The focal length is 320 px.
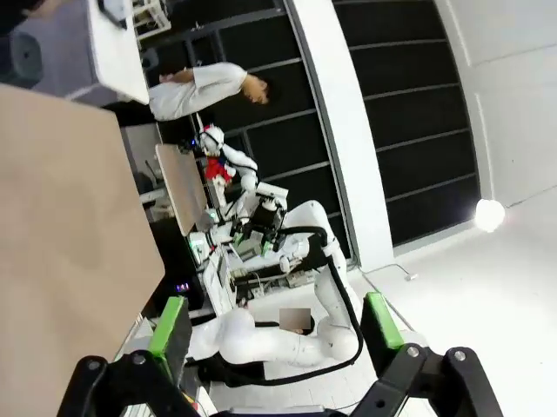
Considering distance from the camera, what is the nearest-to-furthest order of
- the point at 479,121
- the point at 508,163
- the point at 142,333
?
the point at 142,333 < the point at 508,163 < the point at 479,121

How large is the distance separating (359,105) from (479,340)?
3.577 meters

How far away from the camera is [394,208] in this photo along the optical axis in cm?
495.4

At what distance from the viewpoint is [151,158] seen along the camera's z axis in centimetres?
391.6

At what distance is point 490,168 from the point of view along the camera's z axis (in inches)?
180.03

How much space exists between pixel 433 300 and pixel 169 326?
434.3cm

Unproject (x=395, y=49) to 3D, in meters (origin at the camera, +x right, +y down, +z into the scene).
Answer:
(1.897, -2.661, 4.354)

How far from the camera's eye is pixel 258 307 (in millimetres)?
4520

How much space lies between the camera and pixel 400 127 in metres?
4.663

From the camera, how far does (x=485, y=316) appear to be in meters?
3.138

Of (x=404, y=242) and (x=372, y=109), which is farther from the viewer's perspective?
(x=404, y=242)

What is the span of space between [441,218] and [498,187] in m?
1.203

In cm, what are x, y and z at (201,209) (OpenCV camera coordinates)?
(-63.2, -4.3, 256.6)

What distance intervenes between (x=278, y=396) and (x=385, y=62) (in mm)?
4892

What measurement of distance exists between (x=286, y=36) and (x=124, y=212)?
436.6 cm

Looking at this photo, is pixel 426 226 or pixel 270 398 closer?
pixel 270 398

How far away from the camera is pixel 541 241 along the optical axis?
12.943 ft

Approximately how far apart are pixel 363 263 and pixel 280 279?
52.77 inches

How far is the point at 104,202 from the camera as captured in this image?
0.741 meters

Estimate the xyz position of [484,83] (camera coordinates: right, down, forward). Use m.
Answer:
(3.305, -2.101, 3.969)

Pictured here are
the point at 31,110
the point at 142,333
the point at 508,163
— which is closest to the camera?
the point at 31,110

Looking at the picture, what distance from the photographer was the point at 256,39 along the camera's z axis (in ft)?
13.781

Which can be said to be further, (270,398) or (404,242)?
(404,242)
